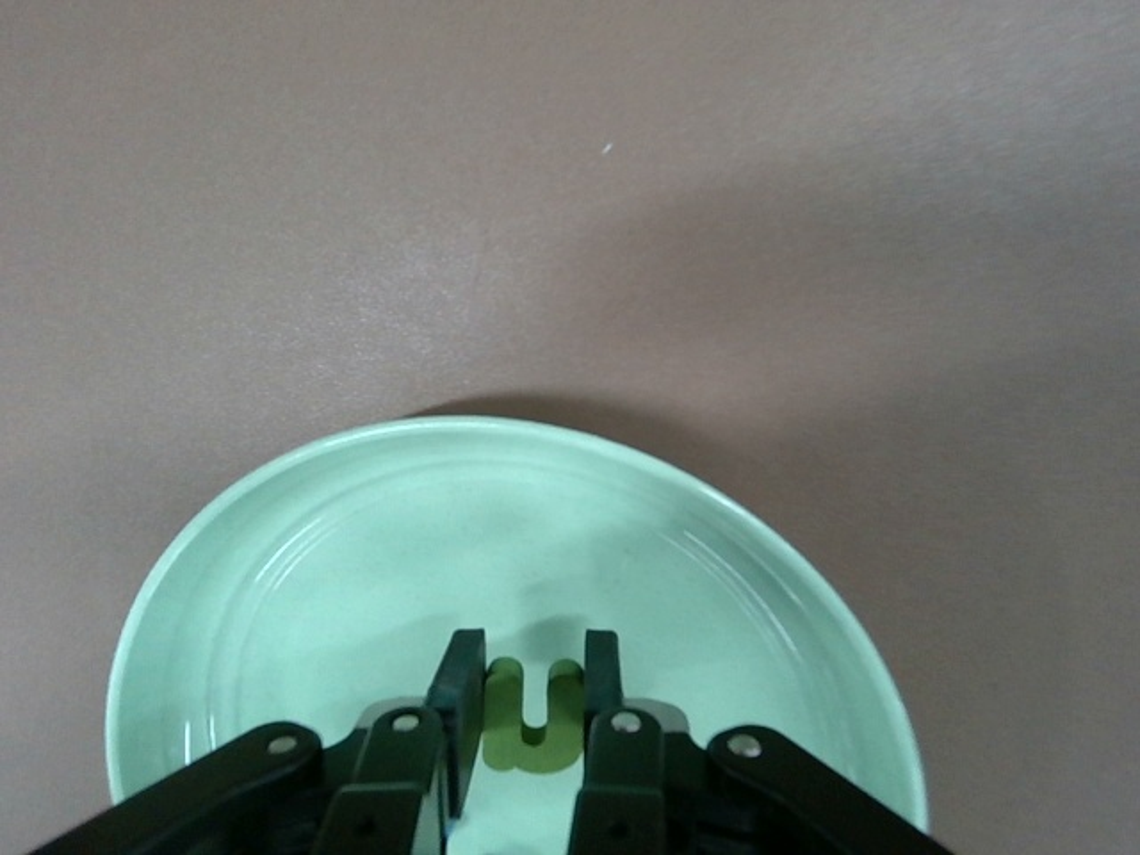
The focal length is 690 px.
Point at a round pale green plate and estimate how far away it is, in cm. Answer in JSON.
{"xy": [310, 597], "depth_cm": 18.4}
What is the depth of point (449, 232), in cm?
16.6
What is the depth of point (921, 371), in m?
0.159
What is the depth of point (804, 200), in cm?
15.5
